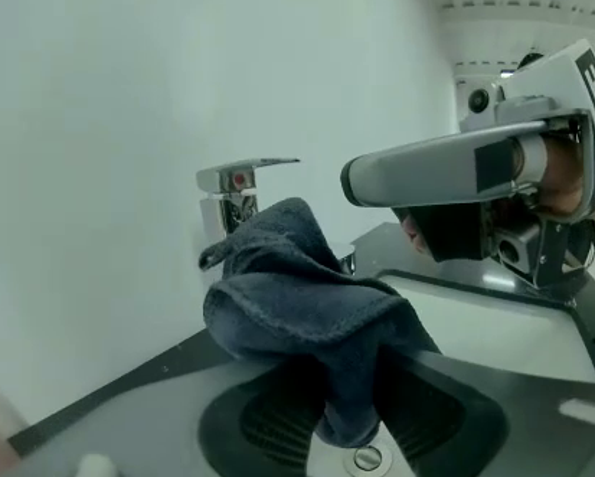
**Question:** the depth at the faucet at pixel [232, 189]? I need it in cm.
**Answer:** The faucet at pixel [232, 189] sits about 17.8 centimeters away.

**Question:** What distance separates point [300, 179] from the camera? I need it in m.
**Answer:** About 0.351 meters.

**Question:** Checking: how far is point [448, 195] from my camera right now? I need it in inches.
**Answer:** Somewhere near 3.0 inches.

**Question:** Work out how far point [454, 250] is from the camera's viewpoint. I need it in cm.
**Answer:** Depth: 13.2 centimeters.

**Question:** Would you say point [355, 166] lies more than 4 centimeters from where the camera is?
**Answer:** yes

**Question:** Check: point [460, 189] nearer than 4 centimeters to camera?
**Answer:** no

